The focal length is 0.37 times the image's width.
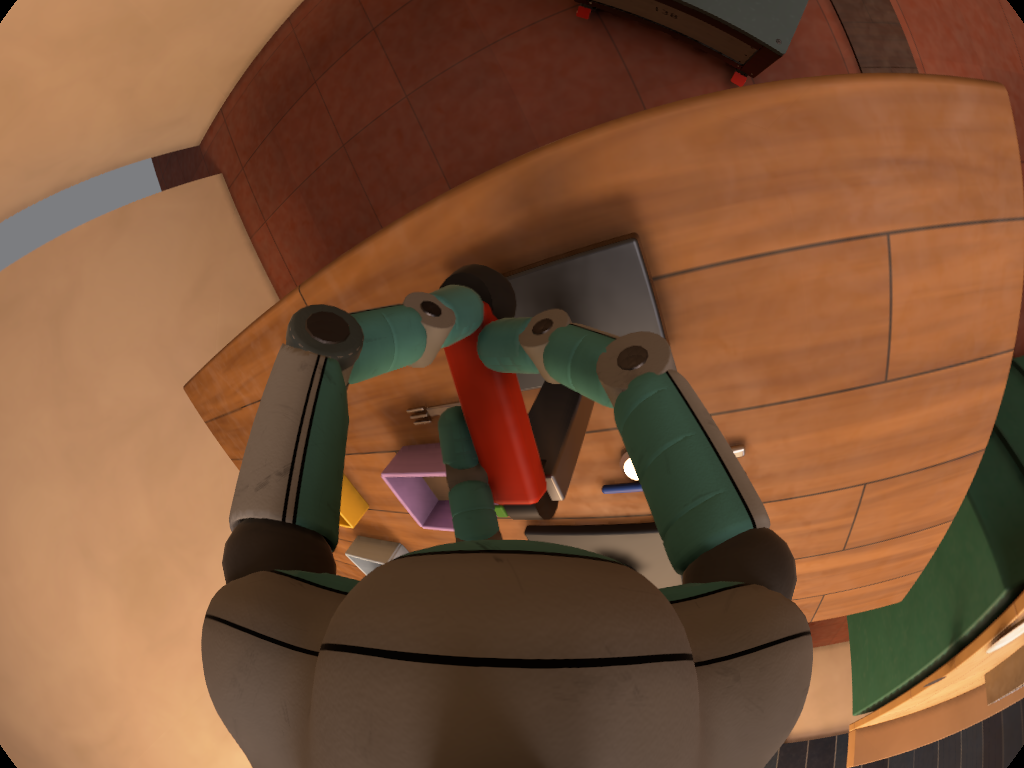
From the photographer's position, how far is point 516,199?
0.783 feet

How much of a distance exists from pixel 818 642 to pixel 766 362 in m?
3.215

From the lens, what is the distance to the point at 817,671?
61.18 inches

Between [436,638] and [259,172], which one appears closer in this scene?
[436,638]

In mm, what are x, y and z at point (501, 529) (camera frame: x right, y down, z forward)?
(-14, 188, 464)

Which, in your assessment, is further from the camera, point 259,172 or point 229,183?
point 229,183

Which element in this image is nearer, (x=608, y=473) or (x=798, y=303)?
(x=798, y=303)

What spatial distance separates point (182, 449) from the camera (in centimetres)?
104.7

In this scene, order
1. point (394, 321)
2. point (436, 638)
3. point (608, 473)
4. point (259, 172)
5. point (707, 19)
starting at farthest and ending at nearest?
1. point (259, 172)
2. point (707, 19)
3. point (608, 473)
4. point (394, 321)
5. point (436, 638)

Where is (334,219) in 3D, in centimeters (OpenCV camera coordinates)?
(-65.6, -60.8, 120.1)

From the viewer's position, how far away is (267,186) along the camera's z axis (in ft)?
3.964

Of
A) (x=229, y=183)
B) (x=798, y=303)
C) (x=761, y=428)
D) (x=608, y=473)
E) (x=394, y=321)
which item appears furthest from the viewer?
(x=229, y=183)

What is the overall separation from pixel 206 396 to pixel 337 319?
826 millimetres

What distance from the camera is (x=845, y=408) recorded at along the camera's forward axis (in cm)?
22.3

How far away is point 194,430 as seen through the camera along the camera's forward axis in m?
1.107

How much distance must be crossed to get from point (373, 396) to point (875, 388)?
0.491 metres

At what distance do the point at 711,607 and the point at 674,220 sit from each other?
22.8 centimetres

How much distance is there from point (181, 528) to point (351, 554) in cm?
103.4

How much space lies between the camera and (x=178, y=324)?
3.562ft

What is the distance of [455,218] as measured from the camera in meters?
0.261

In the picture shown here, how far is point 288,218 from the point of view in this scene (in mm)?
1265

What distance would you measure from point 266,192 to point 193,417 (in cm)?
97.6

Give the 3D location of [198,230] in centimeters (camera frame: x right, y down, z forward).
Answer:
(-137.9, -67.5, 116.0)
